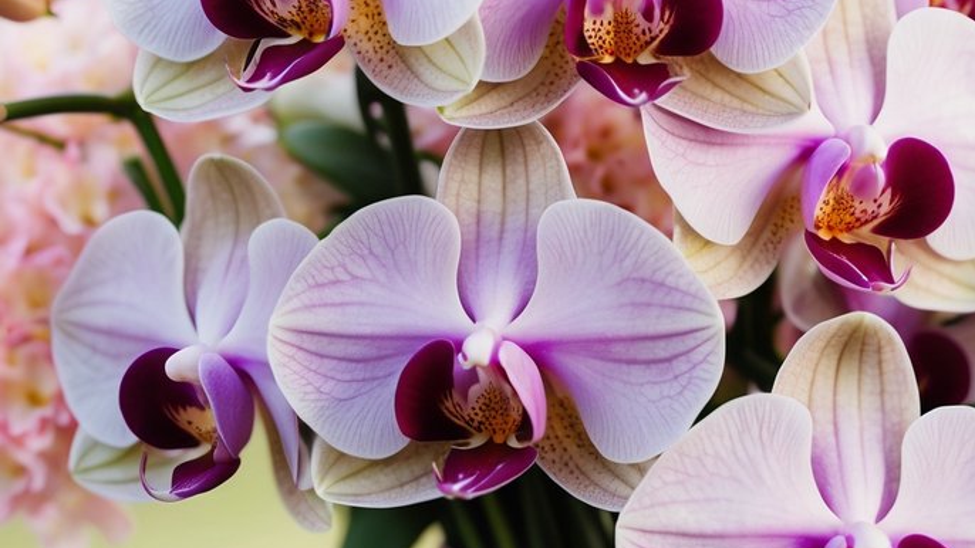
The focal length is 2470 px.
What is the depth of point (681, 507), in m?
0.487
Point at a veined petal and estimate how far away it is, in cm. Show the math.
Pixel: (367, 320)
Endpoints: (314, 430), (422, 199)
Apparent size = √((422 − 314)² + (430 − 199)²) = 255 px
Real size ≈ 5.1 cm
Depth = focal length × real size ÷ apparent size = 2470 × 5.1 ÷ 255 = 49.4 cm
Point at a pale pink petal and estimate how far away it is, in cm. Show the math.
Pixel: (623, 327)
Endpoints: (570, 202), (667, 445)
Apparent size = √((667 − 570)² + (445 − 202)²) = 262 px
Real size ≈ 5.2 cm
Depth = focal length × real size ÷ apparent size = 2470 × 5.2 ÷ 262 = 49.0 cm
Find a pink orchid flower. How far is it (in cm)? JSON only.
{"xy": [849, 540], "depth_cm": 48.9}
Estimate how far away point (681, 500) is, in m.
0.487
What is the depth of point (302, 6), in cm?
48.3
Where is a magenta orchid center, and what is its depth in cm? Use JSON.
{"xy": [279, 0], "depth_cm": 48.3}
